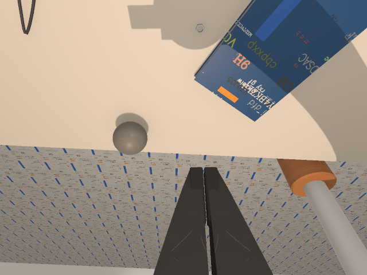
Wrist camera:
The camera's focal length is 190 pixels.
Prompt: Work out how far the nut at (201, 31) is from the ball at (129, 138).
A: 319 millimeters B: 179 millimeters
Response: B

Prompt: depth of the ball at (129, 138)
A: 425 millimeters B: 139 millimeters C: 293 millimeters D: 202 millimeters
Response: C

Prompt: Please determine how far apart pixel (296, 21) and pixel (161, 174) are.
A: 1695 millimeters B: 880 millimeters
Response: A

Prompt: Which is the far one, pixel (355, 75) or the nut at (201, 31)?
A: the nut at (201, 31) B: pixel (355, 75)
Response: B

